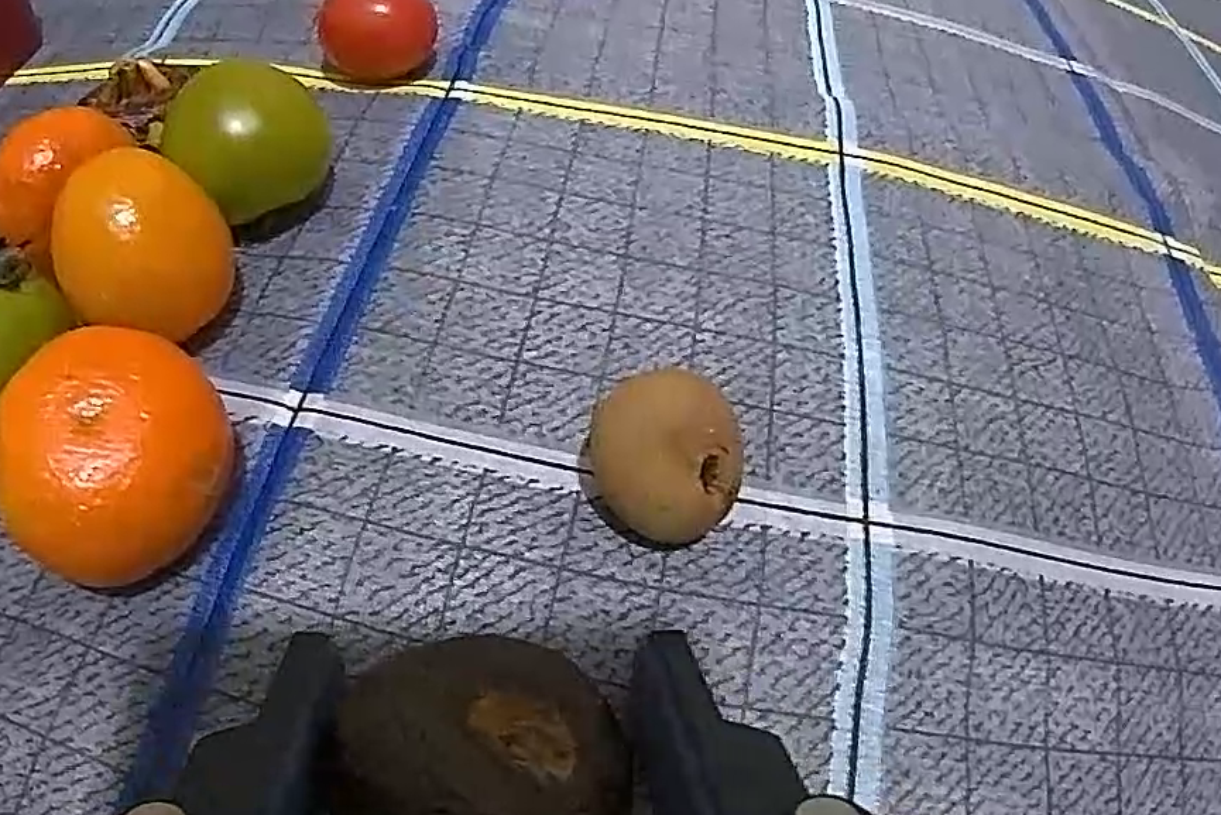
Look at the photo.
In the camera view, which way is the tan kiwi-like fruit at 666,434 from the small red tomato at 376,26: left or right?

Right

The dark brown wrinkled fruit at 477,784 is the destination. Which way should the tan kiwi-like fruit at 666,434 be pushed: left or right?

Left

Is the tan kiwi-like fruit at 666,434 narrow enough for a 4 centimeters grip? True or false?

True

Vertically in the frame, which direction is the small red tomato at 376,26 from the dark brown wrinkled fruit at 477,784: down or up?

Up

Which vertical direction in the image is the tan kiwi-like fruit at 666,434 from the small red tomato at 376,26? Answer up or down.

Down

